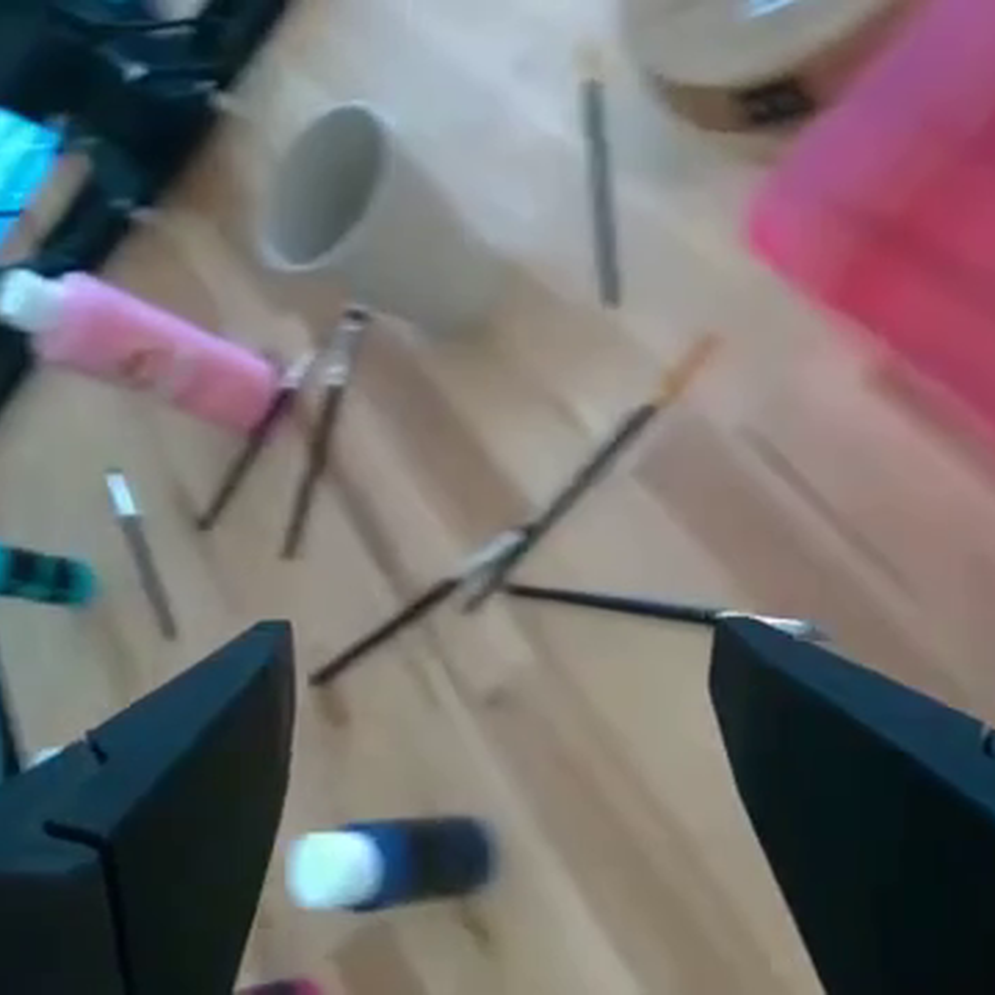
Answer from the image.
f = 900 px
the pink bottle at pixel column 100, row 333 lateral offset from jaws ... 185 millimeters left
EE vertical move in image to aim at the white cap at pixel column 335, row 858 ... down
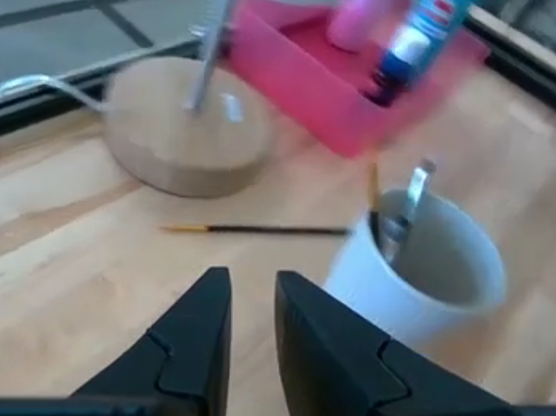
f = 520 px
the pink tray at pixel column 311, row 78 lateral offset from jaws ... 84 millimeters right
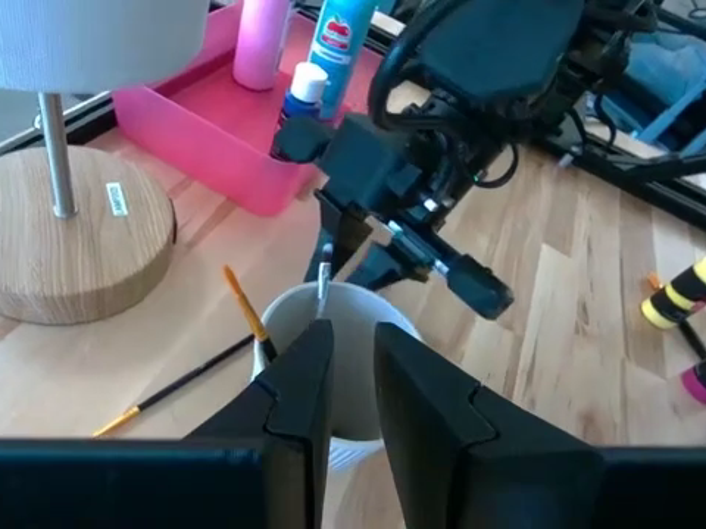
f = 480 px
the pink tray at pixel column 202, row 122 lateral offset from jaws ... 97 millimeters left
